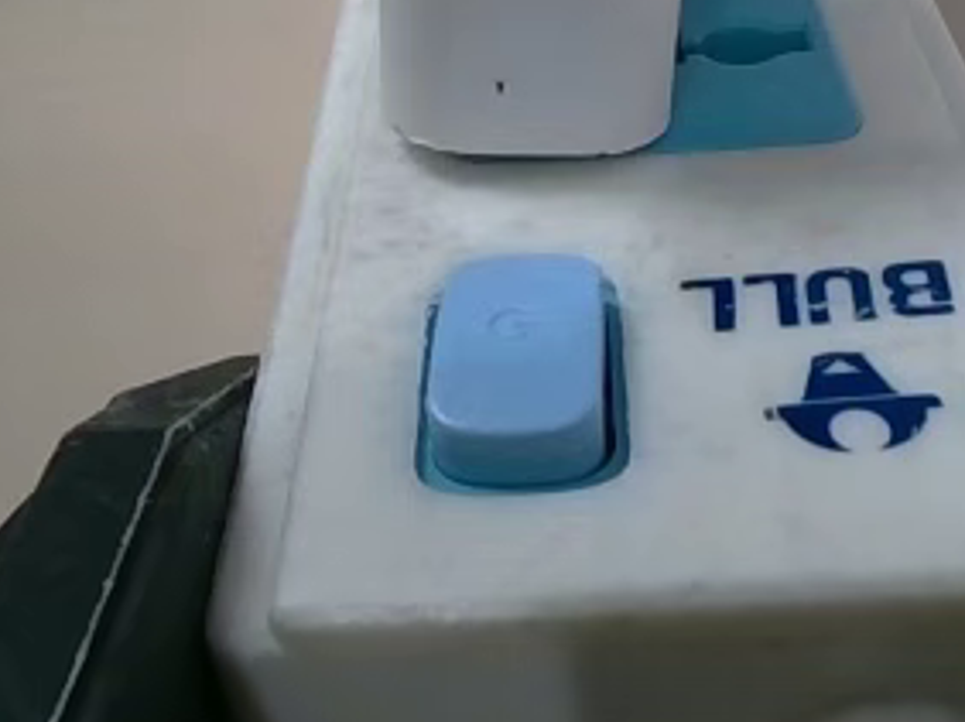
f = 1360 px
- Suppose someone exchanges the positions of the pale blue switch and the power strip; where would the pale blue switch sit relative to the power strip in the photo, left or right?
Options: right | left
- right
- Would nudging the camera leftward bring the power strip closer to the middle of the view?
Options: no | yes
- no
